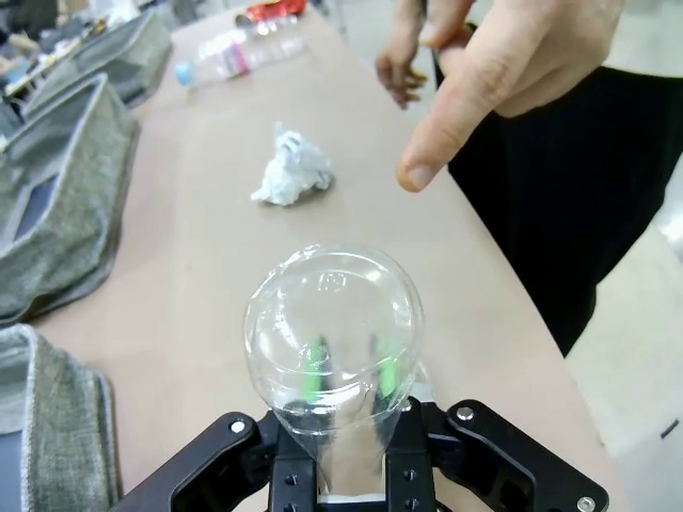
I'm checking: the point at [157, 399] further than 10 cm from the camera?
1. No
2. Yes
2
